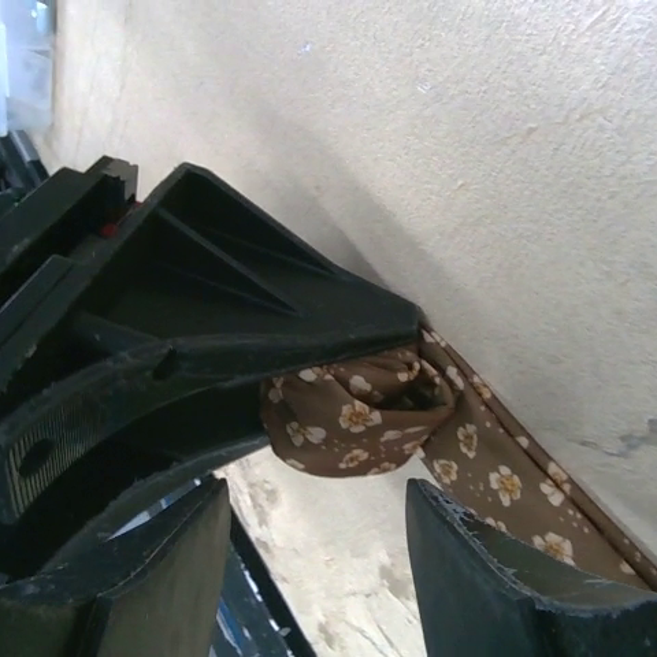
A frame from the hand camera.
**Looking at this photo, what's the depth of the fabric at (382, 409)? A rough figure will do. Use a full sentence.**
Seen from the camera, the fabric lies at a depth of 0.17 m.

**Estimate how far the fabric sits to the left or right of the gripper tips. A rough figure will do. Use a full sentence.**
The side-to-side move that centers the gripper on the fabric is 0.02 m right.

